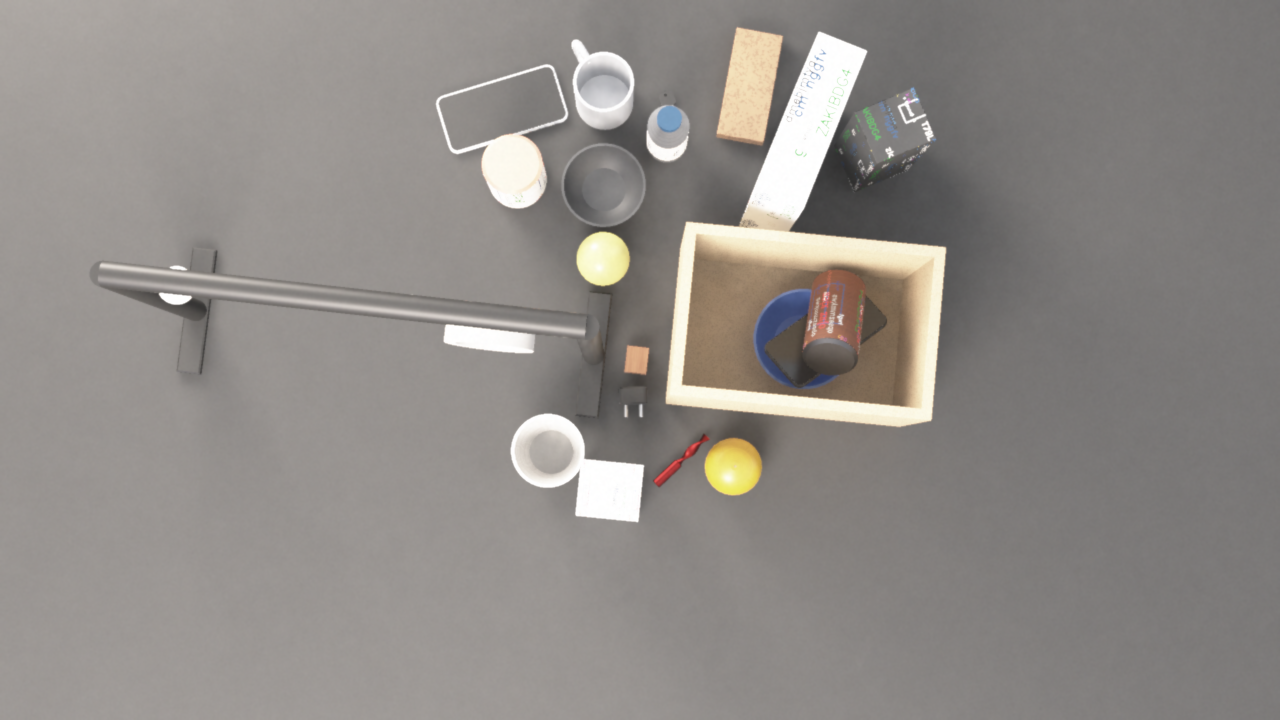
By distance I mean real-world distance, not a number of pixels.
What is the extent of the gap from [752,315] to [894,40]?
0.405m

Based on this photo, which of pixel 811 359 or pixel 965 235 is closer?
pixel 811 359

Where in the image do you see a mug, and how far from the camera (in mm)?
[602,88], 2131 mm

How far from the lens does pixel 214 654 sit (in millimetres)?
2079

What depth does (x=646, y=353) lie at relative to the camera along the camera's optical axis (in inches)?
82.26

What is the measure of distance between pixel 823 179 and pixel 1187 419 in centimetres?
55.7

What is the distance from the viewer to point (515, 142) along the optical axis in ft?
6.619

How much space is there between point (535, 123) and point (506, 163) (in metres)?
0.128

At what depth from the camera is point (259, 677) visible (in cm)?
207.7

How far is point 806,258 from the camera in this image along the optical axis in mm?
2013

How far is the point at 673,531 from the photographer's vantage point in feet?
6.870

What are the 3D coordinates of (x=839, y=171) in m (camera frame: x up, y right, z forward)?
(0.243, 0.257, 2.129)

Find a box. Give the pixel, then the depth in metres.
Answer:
(803, 135), 1.853 metres

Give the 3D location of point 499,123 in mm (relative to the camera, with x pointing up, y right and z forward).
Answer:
(304, -181, 2122)

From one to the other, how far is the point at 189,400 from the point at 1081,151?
1189 millimetres

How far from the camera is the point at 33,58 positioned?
2.132 meters

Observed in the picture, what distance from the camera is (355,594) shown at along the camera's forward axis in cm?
208.5

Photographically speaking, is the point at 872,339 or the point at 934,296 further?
the point at 872,339
